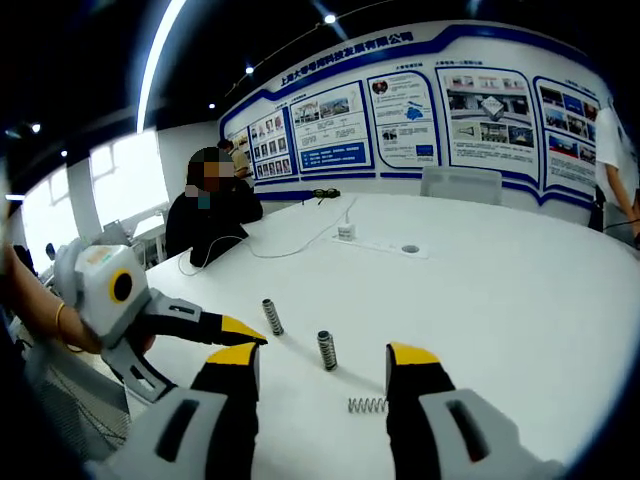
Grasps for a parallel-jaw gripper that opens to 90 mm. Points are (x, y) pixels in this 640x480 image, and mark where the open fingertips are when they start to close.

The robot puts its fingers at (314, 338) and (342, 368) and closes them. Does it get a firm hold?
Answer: Yes

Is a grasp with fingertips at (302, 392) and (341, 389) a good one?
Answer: No

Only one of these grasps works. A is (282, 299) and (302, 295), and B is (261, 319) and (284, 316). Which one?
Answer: B

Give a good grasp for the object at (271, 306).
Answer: [[265, 331], [279, 306]]

